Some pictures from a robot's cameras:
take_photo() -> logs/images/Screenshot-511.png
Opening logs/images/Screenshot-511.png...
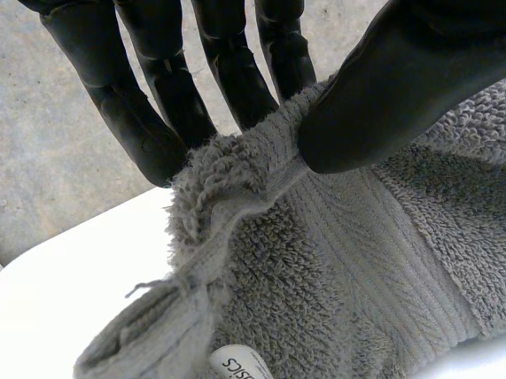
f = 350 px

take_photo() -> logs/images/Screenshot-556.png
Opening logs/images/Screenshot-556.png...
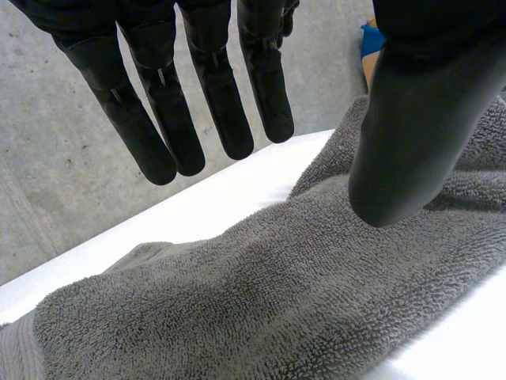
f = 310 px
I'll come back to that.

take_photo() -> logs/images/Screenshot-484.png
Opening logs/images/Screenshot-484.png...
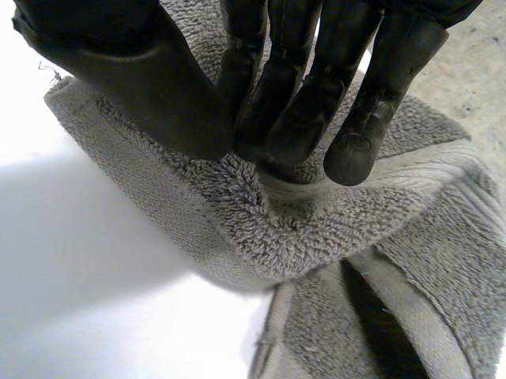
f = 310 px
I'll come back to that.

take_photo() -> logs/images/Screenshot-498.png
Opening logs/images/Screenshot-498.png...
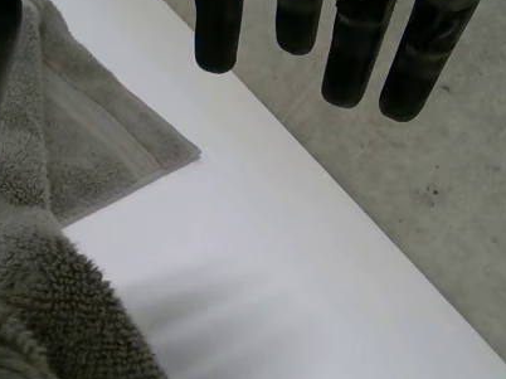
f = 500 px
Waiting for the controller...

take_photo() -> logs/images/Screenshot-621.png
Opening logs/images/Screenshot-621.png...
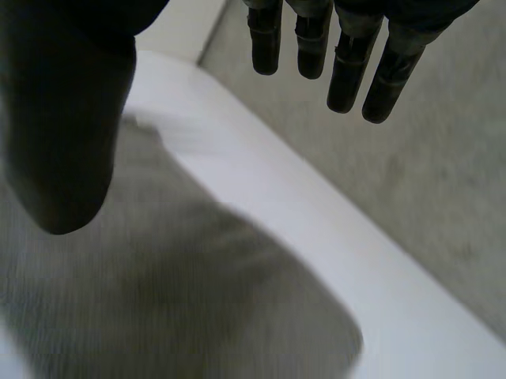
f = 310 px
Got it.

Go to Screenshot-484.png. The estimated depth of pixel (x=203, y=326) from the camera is 12.3 centimetres.
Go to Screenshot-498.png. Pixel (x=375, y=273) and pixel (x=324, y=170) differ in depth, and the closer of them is pixel (x=375, y=273).
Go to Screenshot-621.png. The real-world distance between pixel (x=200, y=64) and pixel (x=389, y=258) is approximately 70.0 centimetres.
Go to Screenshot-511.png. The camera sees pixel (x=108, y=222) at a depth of 54.6 centimetres.
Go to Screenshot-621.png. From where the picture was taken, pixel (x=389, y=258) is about 52.7 centimetres away.
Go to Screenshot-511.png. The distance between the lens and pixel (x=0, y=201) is 55.1 centimetres.
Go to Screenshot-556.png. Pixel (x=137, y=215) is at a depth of 65.5 centimetres.
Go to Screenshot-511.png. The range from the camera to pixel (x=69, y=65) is 51.9 centimetres.
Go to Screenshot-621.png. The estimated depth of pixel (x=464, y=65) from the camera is 51.2 centimetres.
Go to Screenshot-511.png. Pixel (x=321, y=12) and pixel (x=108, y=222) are 49.9 centimetres apart.
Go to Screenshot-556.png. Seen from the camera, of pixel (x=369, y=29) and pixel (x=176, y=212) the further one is pixel (x=369, y=29).
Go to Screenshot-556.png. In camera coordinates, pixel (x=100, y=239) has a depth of 58.2 centimetres.
